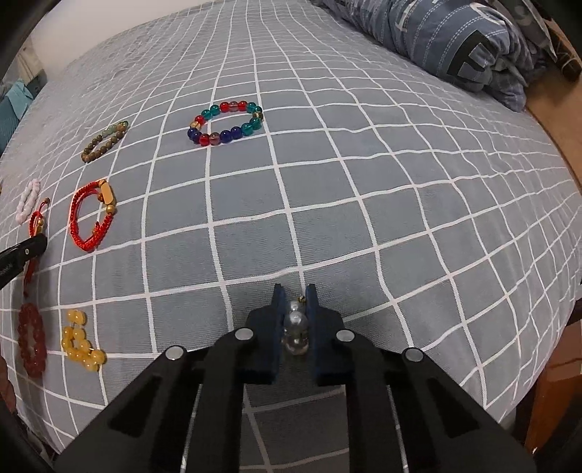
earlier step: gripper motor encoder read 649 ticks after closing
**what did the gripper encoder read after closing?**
649 ticks

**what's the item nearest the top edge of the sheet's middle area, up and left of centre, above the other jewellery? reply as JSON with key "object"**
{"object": "multicoloured beaded bracelet"}

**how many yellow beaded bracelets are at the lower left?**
just one

**how far apart pixel <197, 107> and the point at pixel <295, 321>
Reply in plain English.**
Pixel <197, 107> and the point at pixel <295, 321> sit about 21.6 centimetres from each other.

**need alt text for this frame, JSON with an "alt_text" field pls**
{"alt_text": "Black gripper over a grey checked bedspread with several bracelets laid out on the left side"}

